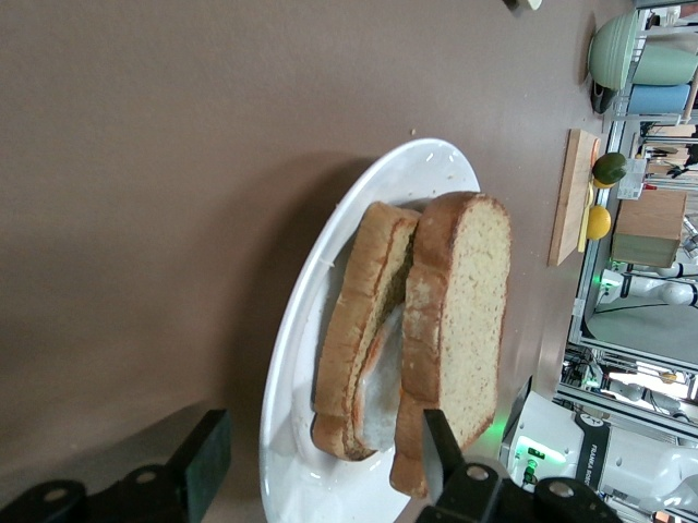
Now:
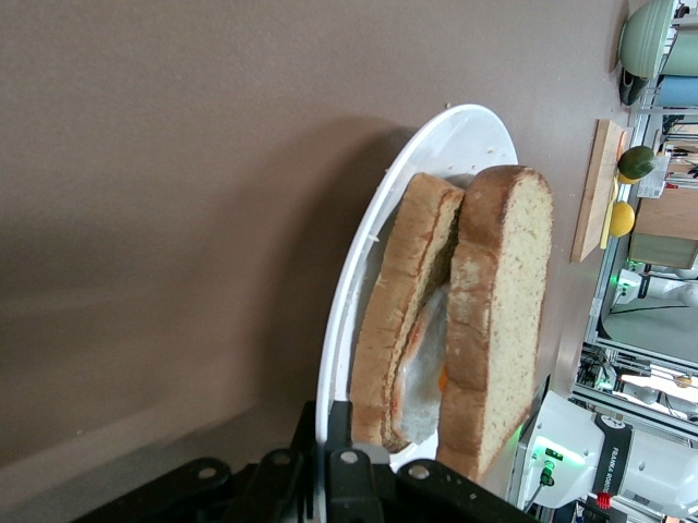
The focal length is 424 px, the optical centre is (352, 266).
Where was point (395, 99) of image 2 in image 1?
[360, 132]
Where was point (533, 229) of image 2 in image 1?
[489, 249]
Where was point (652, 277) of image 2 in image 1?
[634, 276]
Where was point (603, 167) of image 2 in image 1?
[576, 174]
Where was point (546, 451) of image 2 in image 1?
[529, 450]
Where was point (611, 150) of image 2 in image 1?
[584, 158]
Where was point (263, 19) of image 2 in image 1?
[232, 75]
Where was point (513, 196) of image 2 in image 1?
[463, 222]
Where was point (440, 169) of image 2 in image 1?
[399, 195]
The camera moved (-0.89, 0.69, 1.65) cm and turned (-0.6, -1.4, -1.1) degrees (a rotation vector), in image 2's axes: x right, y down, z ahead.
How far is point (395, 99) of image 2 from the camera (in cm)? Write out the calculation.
In image 1: (360, 132)
Lens distortion: small
Without the rotation = (360, 132) rotated by (0.6, 1.4, 1.1) degrees = (373, 127)
Parallax in y = 127 - 99 = 28 px
Pixels from centre = 127 - 266 = -139 px
Depth = (focal length × move down - pixels from centre × move ahead) / parallax = (424 × 0.69 - (-139) × 1.65) / 28 = (292.56 - (-229.35)) / 28 = 521.91 / 28 = 18.6 cm
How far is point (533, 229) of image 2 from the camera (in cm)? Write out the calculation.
In image 1: (489, 249)
Lens distortion: small
Without the rotation = (489, 249) rotated by (0.6, 1.4, 1.1) degrees = (501, 247)
Parallax in x = 501 - 533 = -32 px
Pixels from centre = 501 - 352 = 149 px
Depth = (focal length × move right - pixels from centre × move ahead) / parallax = (424 × (-0.89) - 149 × 1.65) / (-32) = (-377.36 - 245.85) / (-32) = -623.21 / (-32) = 19.5 cm
